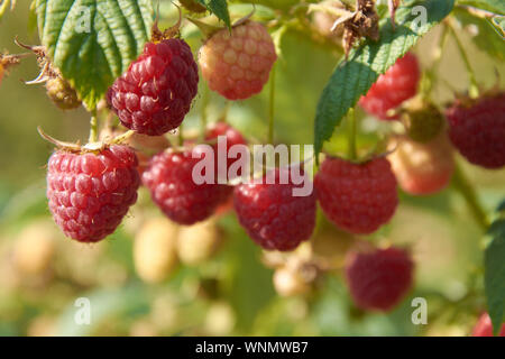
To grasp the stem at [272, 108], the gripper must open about 0.1 centimetres.
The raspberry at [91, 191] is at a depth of 21.7 centimetres.
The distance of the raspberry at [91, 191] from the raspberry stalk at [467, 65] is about 10.4 centimetres.
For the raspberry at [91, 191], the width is 2.1 centimetres.
